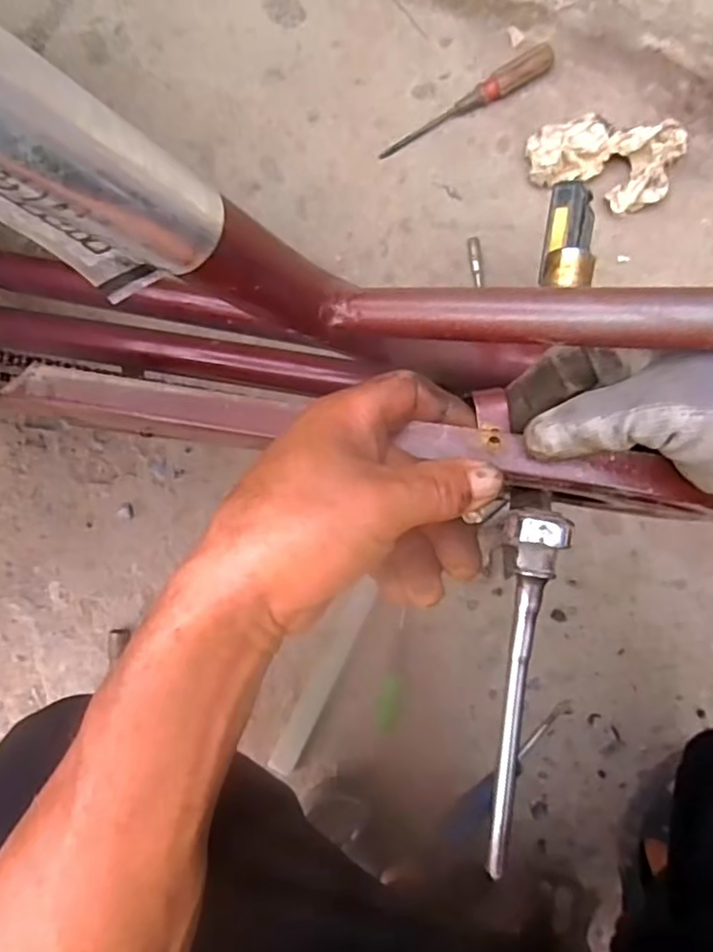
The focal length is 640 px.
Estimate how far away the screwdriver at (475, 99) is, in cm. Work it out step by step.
Edges: (379, 154), (553, 51)
True size across the line of sight ~ 21.6 cm
Apparent size = sqrt((553 - 379)**2 + (154 - 51)**2) = 202 px
Depth = focal length * true size / apparent size = 640 * 21.6 / 202 = 68.4 cm
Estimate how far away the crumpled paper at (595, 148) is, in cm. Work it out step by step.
Edges: (525, 144), (685, 154)
True size across the line of sight ~ 16.5 cm
Apparent size = sqrt((685 - 525)**2 + (154 - 144)**2) = 160 px
Depth = focal length * true size / apparent size = 640 * 16.5 / 160 = 66.0 cm
